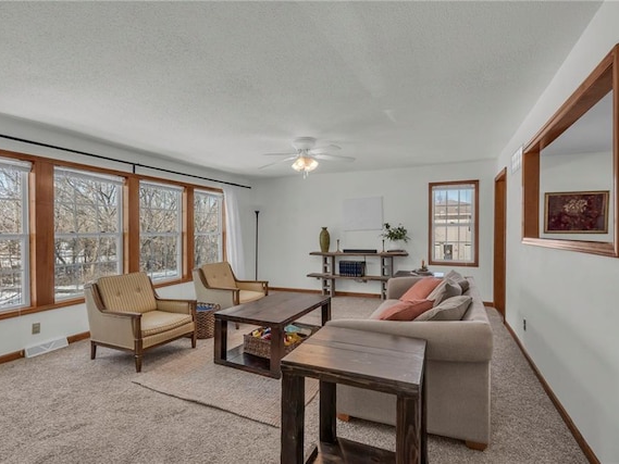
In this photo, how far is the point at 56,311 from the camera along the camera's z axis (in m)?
3.66

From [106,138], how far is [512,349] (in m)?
5.13

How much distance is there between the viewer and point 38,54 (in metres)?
2.06

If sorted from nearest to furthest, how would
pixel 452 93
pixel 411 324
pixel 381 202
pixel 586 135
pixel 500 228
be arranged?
1. pixel 411 324
2. pixel 452 93
3. pixel 586 135
4. pixel 500 228
5. pixel 381 202

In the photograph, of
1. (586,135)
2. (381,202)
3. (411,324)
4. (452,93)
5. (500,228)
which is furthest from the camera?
(381,202)

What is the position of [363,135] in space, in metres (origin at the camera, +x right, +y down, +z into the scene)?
(0.64, -1.14, 3.85)

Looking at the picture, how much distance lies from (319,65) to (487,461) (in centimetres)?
259

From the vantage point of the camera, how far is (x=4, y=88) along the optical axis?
2.54 m

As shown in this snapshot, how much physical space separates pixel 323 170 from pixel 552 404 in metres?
4.68

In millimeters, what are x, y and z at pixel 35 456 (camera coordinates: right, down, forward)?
(-1556, 1278, 1857)

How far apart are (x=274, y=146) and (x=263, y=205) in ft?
9.46

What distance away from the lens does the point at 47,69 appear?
88.1 inches

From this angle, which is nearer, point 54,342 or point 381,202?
point 54,342

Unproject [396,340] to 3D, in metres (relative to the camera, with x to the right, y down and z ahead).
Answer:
(0.48, 0.60, 1.81)

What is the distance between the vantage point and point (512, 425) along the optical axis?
2.10m

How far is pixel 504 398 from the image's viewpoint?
8.01ft

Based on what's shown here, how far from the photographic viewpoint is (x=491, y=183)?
17.2 ft

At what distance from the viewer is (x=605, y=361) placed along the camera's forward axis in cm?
163

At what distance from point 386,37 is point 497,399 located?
2615 millimetres

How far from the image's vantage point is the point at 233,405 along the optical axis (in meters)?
2.37

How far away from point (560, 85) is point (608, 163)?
264cm

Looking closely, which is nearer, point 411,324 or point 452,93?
point 411,324

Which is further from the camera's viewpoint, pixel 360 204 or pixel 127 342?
pixel 360 204
